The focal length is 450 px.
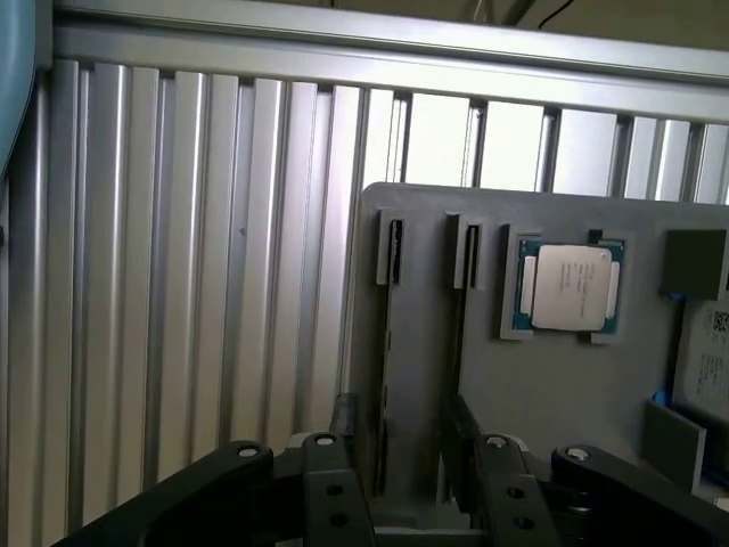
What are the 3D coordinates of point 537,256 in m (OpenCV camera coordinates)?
(0.085, -0.011, 0.220)

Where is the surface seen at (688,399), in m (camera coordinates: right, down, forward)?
(0.165, 0.061, 0.225)

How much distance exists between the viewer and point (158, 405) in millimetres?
244

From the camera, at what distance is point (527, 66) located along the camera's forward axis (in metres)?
0.234

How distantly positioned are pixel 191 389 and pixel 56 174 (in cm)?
13.2

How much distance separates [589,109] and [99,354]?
0.292m

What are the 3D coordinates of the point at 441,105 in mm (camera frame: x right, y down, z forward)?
(40, -90, 233)

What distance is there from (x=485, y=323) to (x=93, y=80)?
0.238 m

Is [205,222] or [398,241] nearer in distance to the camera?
[398,241]

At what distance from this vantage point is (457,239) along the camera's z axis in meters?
0.208

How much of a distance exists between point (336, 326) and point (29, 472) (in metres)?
0.186

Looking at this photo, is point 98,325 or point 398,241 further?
point 98,325

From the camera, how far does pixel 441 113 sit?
23.3 centimetres

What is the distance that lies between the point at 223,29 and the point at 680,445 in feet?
1.002

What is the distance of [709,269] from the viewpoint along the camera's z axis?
8.05 inches

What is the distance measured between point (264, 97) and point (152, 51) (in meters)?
0.060

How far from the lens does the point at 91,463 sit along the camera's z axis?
243 millimetres

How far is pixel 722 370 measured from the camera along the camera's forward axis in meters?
0.206

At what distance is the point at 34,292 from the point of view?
0.769 feet

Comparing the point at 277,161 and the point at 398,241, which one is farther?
the point at 277,161

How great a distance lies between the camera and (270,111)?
0.231m
